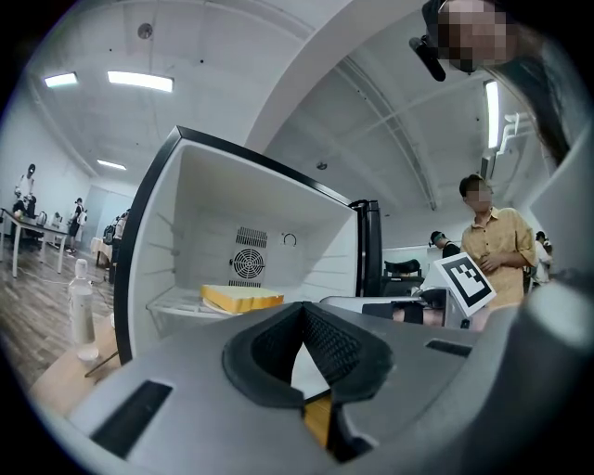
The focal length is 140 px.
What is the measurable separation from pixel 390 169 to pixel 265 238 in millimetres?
3551

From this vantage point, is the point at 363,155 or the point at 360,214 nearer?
the point at 360,214

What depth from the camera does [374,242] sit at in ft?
0.940

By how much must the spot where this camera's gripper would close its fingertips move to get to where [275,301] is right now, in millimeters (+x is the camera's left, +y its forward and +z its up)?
(47, 113, -58)

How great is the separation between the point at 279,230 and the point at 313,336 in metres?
0.363

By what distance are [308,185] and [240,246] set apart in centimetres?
24.2

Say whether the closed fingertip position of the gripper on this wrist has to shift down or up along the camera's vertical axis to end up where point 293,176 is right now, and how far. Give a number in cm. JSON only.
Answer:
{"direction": "up", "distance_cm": 16.0}

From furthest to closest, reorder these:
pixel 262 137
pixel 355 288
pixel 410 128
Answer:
pixel 410 128 → pixel 262 137 → pixel 355 288

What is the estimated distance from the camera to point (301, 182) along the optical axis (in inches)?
9.65

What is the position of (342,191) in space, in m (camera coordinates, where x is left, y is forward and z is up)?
(-1.234, 3.664, 1.235)

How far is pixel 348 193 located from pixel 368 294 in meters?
3.912

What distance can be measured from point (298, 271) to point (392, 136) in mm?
2977

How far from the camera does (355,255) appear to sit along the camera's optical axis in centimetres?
29.8

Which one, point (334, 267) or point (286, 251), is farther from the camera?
point (286, 251)

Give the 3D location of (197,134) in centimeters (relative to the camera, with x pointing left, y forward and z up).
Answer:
(15.0, 15.4, 15.1)

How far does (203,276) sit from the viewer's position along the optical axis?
30.0 cm

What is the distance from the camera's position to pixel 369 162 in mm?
2648

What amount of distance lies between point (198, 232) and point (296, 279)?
317mm

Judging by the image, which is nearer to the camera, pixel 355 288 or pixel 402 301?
pixel 402 301

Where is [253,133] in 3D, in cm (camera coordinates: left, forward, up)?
(39.9, 106.3, 93.1)

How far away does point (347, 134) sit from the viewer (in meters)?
2.131

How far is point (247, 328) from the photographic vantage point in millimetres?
65

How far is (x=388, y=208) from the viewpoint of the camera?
4219mm

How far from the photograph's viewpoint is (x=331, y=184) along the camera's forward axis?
3.427m

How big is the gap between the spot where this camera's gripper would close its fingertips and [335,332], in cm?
4.2

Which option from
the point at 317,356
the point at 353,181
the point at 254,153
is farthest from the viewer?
the point at 353,181

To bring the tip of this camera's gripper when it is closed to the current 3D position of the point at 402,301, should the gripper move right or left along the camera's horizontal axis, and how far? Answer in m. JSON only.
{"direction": "right", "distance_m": 0.084}
